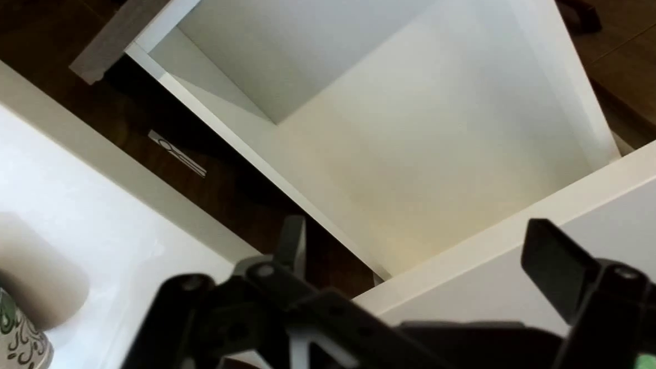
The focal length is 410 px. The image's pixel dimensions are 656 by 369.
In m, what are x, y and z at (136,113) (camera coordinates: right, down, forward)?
(-0.191, -0.071, 0.412)

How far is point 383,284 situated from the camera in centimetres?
47.8

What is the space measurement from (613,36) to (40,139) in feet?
1.967

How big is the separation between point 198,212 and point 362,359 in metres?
0.351

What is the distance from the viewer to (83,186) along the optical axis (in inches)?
13.47

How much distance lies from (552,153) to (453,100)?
153 mm

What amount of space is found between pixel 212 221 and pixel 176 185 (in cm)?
4.9

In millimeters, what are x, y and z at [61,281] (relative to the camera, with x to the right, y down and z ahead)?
(-265, 97, 410)

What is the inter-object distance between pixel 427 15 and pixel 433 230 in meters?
0.295

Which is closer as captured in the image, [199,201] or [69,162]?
[69,162]

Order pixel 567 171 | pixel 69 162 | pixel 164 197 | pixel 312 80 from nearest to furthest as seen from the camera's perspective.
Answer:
pixel 69 162 → pixel 164 197 → pixel 312 80 → pixel 567 171

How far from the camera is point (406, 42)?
1.407ft

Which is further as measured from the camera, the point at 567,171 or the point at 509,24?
the point at 567,171

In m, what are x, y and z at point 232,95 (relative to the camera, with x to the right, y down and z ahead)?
(-0.100, -0.093, 0.430)

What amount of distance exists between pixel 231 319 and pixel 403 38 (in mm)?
383

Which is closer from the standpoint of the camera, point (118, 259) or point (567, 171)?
point (118, 259)

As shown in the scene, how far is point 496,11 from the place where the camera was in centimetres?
41.0

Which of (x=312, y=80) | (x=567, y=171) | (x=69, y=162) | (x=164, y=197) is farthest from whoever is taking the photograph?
(x=567, y=171)

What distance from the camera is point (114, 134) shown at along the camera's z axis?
14.67 inches

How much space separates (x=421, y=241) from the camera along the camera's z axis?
1.945 ft

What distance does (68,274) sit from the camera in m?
0.404

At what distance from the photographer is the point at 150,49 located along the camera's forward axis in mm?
332

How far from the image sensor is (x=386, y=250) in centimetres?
54.1
